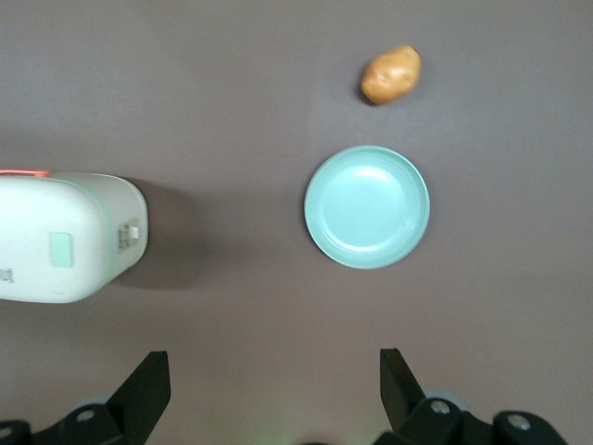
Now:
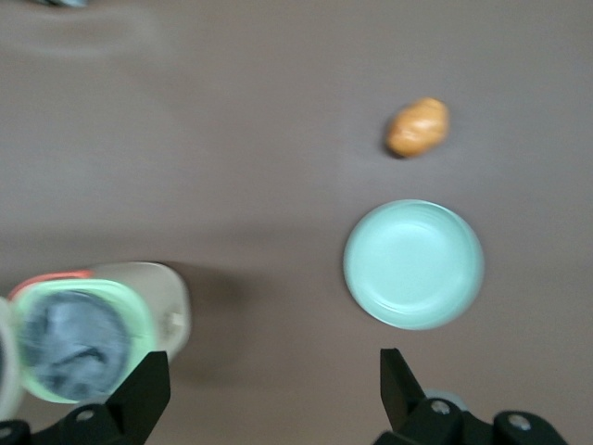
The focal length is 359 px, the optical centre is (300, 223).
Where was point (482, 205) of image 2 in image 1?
[439, 161]
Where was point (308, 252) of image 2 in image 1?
[270, 185]
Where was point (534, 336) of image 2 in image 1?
[464, 286]
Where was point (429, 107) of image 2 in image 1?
[406, 55]
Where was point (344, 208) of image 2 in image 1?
[310, 146]
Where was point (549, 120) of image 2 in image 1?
[515, 88]
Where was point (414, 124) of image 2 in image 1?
[389, 72]
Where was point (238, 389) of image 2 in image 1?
[190, 307]
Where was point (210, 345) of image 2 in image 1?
[167, 263]
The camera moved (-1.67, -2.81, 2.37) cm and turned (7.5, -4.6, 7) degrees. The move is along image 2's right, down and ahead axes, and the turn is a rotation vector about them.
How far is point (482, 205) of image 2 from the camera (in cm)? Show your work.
Match in image 1: (439, 161)
Lens distortion: small
Without the rotation = (439, 161) rotated by (-7.5, 4.6, -7) degrees = (464, 189)
Parallax in x = 464 - 482 = -18 px
Pixels from centre = 464 - 300 = 164 px
Depth = (focal length × move right - pixels from centre × move ahead) / parallax = (359 × (-1.67) - 164 × 2.37) / (-18) = (-599.53 - 388.68) / (-18) = -988.21 / (-18) = 54.9 cm
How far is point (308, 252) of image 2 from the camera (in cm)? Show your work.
Match in image 1: (270, 185)
Lens distortion: small
Without the rotation = (270, 185) rotated by (-7.5, 4.6, -7) degrees = (297, 234)
Parallax in y = 234 - 252 = -18 px
Pixels from centre = 234 - 223 = 11 px
Depth = (focal length × move down - pixels from centre × move ahead) / parallax = (359 × (-2.81) - 11 × 2.37) / (-18) = (-1008.79 - 26.07) / (-18) = -1034.86 / (-18) = 57.5 cm
